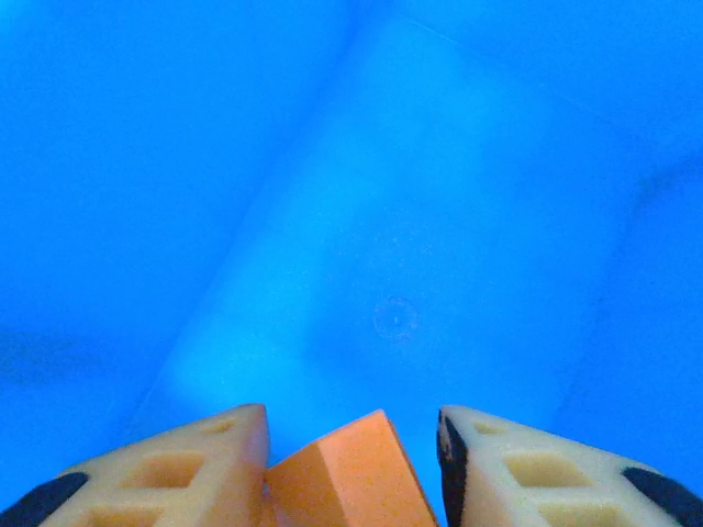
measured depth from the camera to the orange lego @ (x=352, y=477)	2.8 inches.
